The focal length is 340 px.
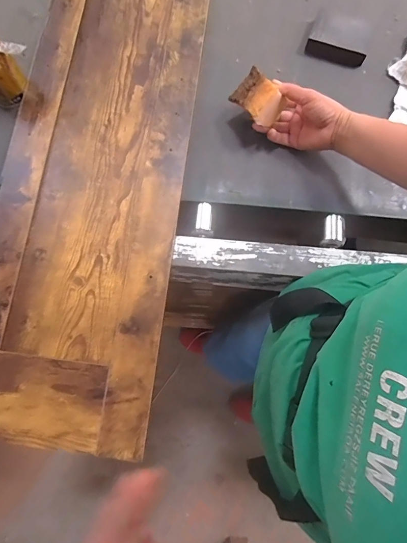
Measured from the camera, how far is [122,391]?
449 mm

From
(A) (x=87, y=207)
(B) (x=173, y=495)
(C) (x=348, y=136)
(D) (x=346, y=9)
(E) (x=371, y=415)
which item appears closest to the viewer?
(E) (x=371, y=415)

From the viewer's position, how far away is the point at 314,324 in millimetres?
345

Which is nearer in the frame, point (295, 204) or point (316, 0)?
point (295, 204)

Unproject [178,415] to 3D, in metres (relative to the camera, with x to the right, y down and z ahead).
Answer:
(-0.085, 0.481, 1.158)

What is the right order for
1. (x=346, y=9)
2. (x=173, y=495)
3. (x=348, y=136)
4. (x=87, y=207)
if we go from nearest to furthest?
(x=348, y=136), (x=87, y=207), (x=346, y=9), (x=173, y=495)

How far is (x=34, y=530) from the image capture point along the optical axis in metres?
1.132

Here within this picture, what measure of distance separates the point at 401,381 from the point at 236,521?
3.866ft

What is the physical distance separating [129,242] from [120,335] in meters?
0.131

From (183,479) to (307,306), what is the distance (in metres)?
1.013

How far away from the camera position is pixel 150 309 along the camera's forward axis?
1.535 ft

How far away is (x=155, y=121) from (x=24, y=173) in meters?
0.214

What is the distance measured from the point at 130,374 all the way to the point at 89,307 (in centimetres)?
10.9

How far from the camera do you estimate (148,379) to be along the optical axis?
0.452 m

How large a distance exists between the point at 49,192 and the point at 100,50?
26.1 centimetres

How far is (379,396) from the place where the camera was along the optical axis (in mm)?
210

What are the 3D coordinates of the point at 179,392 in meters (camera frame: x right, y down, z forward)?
(-0.084, 0.405, 1.164)

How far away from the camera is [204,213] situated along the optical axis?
0.518 m

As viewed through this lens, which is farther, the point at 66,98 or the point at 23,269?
the point at 66,98

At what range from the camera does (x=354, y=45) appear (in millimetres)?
530

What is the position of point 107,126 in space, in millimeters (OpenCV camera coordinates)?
(-153, -231, 525)

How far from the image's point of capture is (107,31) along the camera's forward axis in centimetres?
55.6

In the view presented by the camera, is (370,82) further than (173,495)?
No
